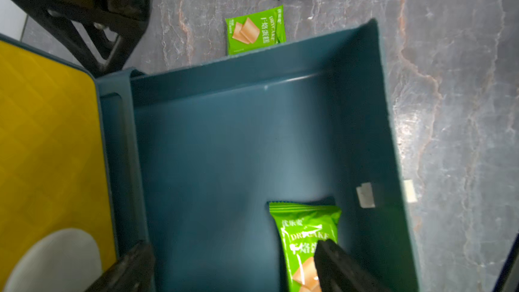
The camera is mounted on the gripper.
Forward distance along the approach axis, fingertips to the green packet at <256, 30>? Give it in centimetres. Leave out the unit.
20.6
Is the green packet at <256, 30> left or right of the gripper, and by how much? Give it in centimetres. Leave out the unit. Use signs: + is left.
-2.8
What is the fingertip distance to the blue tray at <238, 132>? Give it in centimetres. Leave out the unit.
9.9
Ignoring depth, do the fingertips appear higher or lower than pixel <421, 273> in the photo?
higher
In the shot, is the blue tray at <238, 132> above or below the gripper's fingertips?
above
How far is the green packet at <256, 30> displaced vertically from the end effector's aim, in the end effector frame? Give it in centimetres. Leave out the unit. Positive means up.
+8.2
